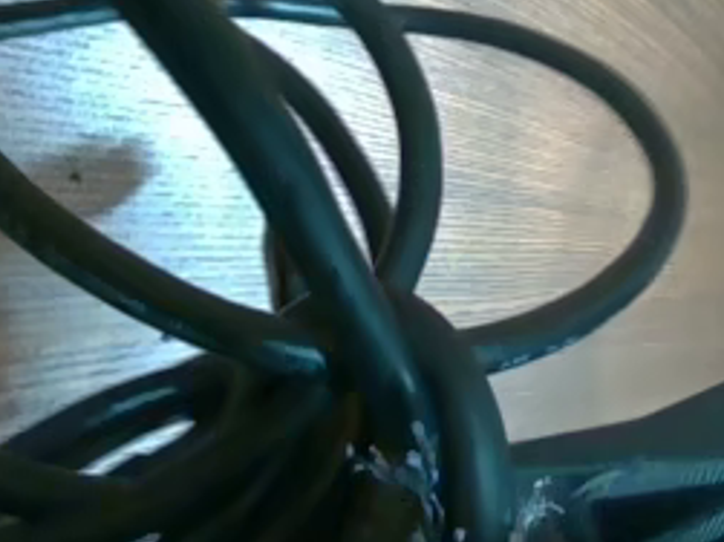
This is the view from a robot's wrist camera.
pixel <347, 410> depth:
10cm
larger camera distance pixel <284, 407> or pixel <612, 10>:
Pixel <612, 10>
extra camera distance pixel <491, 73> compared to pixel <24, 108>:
13cm
